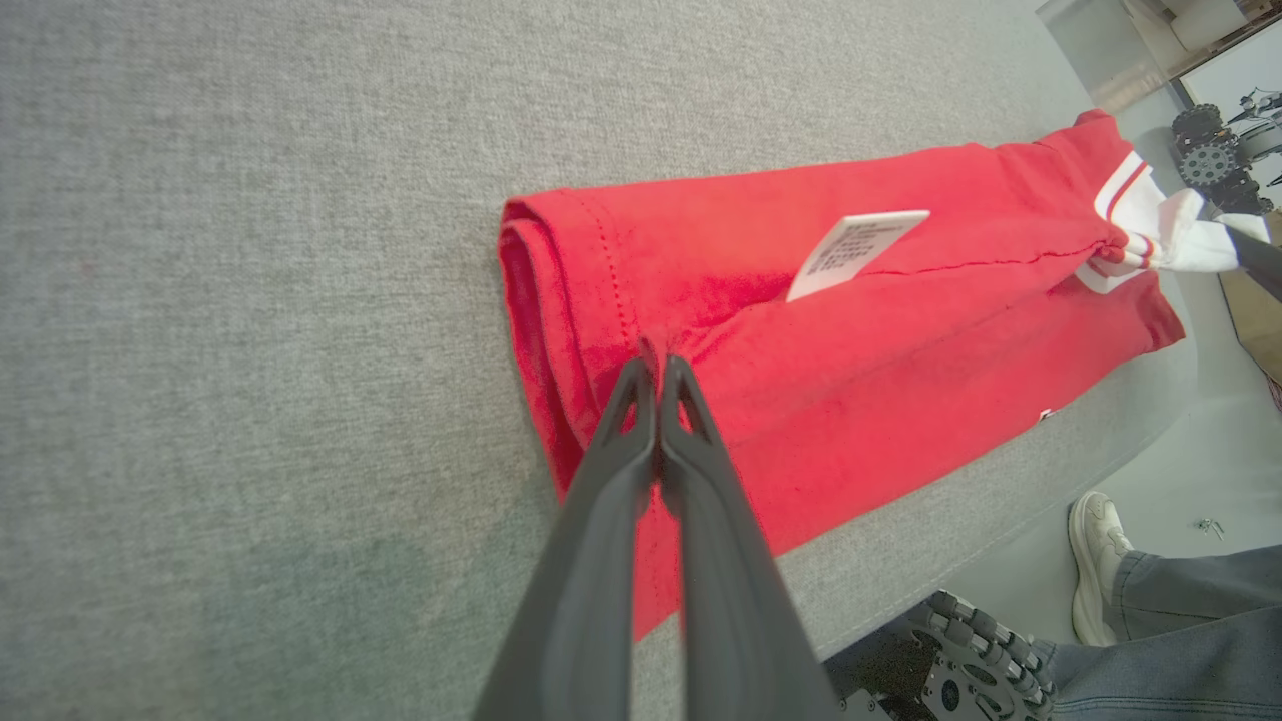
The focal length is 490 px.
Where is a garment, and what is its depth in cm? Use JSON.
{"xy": [851, 331], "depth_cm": 14.7}
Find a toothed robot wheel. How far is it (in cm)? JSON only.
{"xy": [962, 662], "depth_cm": 41.6}
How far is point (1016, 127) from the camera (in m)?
0.311
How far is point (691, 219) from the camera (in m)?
0.144
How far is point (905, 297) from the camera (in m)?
0.162
